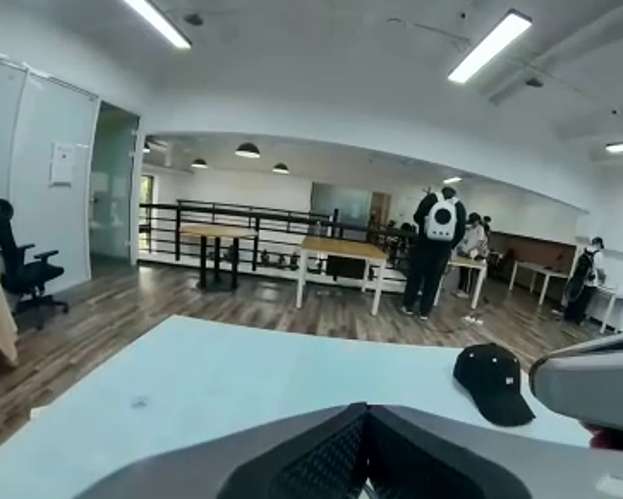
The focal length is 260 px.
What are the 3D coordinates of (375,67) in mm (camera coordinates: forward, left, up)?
(3457, -838, 2774)

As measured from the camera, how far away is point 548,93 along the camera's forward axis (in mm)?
2510

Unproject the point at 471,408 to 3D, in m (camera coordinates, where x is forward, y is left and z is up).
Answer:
(0.461, -0.363, -0.376)

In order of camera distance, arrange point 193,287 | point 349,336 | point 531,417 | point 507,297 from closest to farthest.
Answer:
point 531,417 < point 349,336 < point 193,287 < point 507,297

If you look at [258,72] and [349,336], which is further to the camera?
[258,72]

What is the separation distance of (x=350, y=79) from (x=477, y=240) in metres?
3.28

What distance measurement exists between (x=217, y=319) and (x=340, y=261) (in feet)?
7.52

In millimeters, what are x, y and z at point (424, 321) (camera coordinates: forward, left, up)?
(2830, -1353, -868)

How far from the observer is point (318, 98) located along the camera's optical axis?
364.0 cm

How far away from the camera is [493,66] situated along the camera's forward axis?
262.2cm

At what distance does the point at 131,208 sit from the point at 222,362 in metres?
4.22

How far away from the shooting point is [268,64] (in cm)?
359.0

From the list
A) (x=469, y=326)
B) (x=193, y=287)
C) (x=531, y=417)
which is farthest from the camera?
(x=193, y=287)

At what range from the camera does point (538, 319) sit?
10.151ft

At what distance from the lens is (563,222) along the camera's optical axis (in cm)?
403.1

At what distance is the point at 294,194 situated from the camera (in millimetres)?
6467

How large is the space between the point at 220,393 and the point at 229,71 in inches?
177.72

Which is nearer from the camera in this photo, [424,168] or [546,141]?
[546,141]

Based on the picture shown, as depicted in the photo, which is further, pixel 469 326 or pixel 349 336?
pixel 469 326

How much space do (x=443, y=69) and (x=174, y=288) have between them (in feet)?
15.98

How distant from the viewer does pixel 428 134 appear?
356.5 cm

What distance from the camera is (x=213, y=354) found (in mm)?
655

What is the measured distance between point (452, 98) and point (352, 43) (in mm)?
1719
